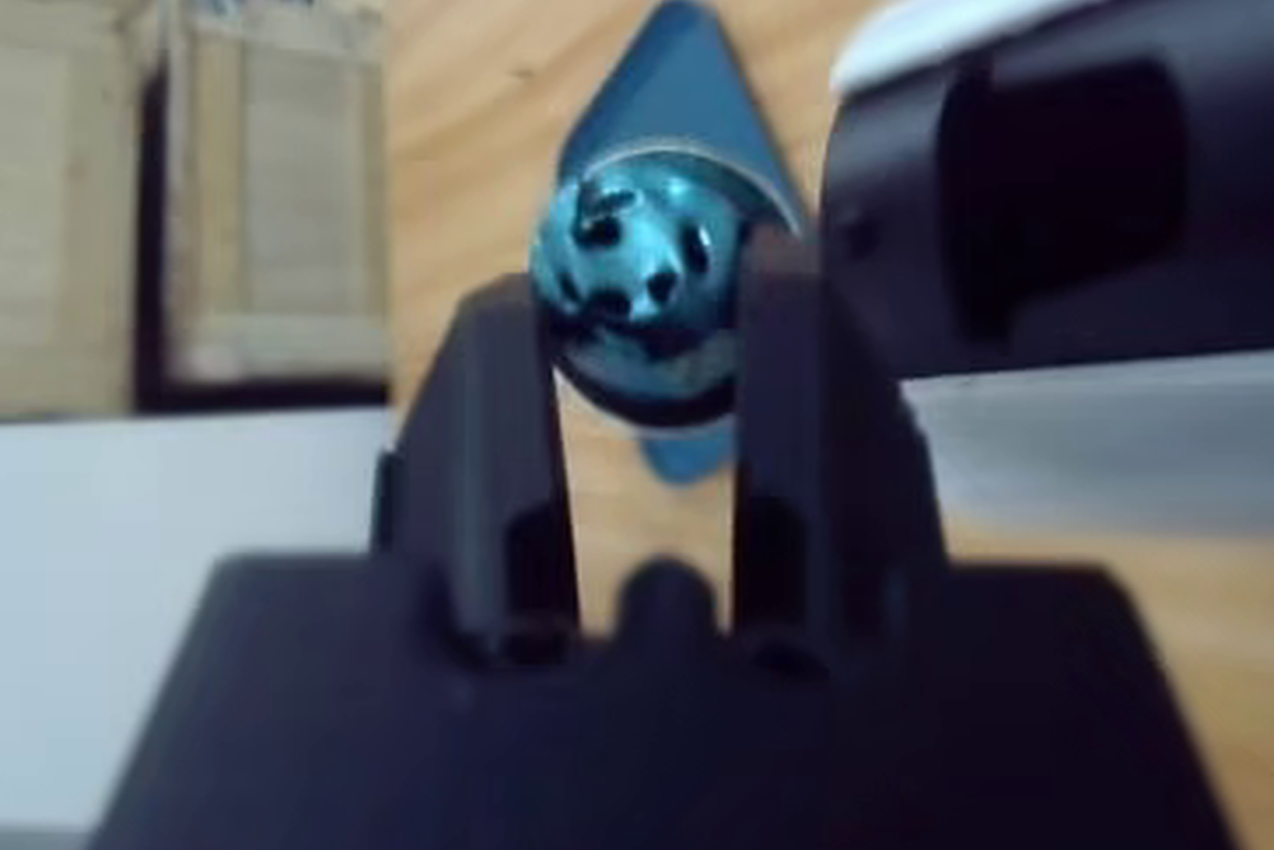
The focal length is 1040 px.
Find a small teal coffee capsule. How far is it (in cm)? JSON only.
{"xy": [631, 257], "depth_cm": 10.4}
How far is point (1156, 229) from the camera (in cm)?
13.0
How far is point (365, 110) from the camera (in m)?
1.174
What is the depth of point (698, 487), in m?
0.548
